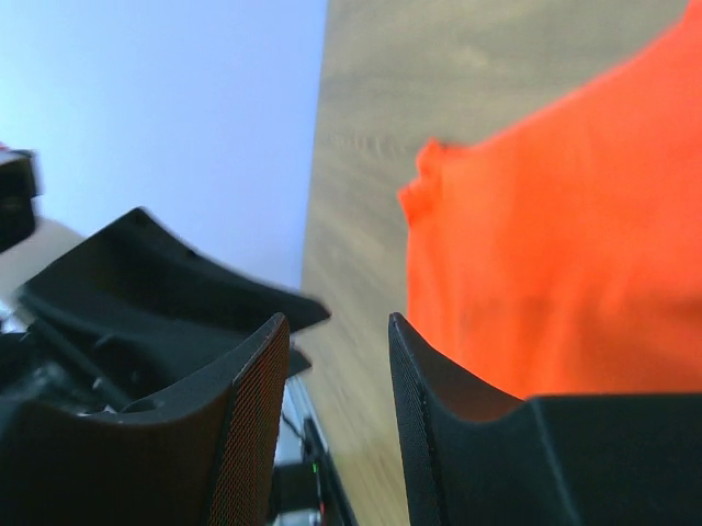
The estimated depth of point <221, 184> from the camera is 0.677 m.
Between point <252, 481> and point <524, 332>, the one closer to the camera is point <252, 481>.
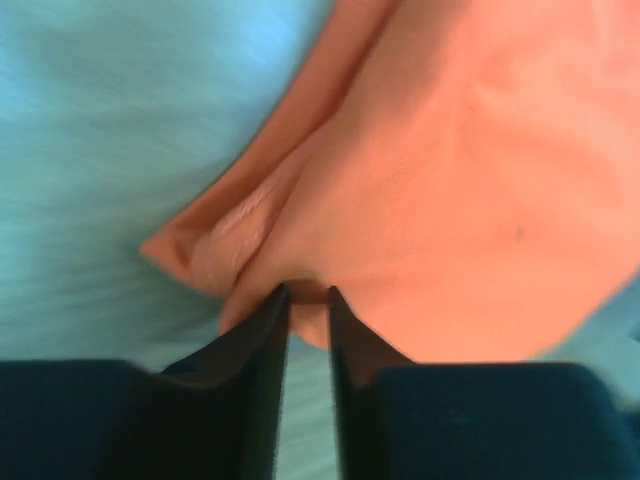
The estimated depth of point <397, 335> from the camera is 0.194 m.
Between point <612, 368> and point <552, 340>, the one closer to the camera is point <552, 340>.
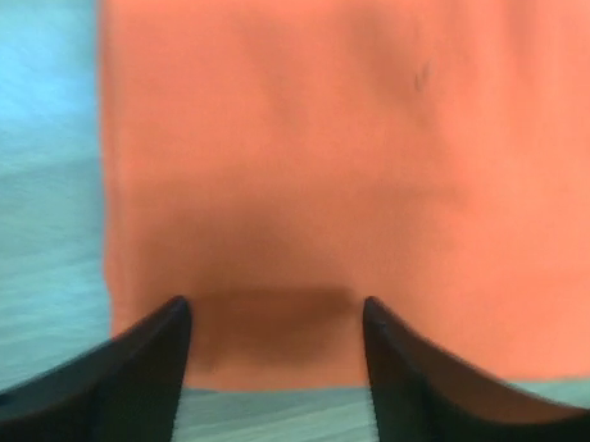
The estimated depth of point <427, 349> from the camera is 0.101 m.
